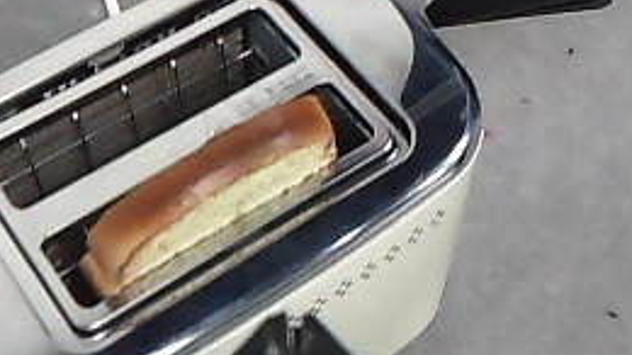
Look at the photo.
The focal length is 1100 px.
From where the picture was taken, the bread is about 41 cm away.
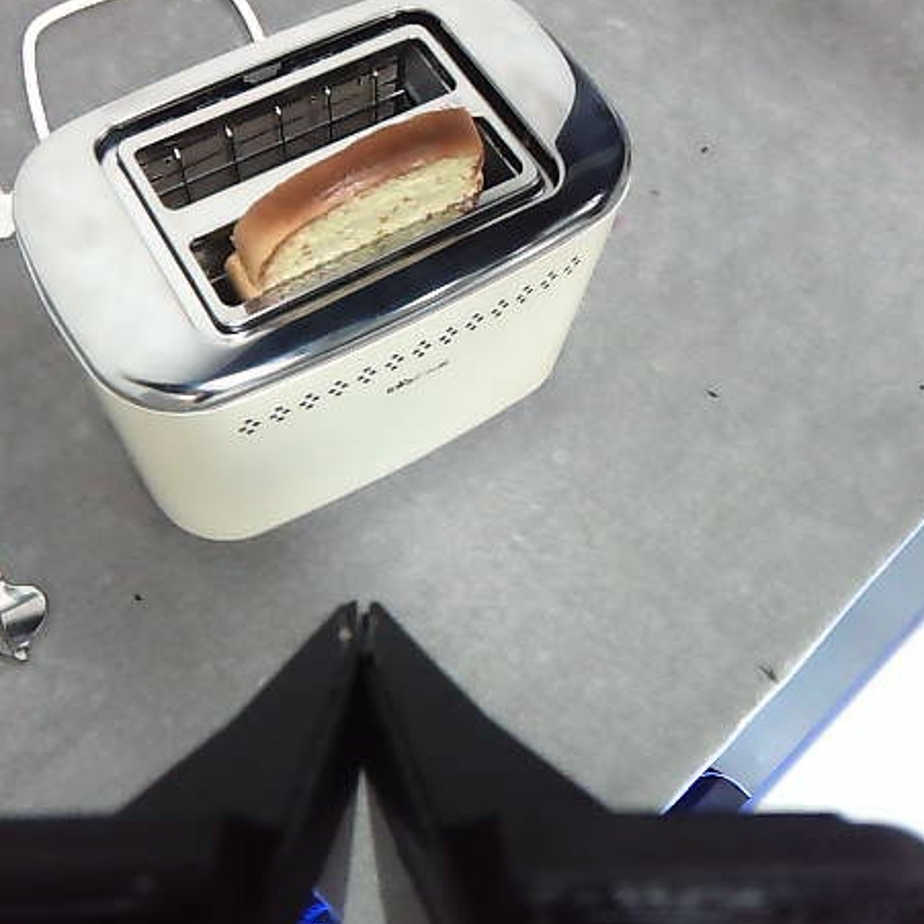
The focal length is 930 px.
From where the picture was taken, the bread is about 35 cm away.
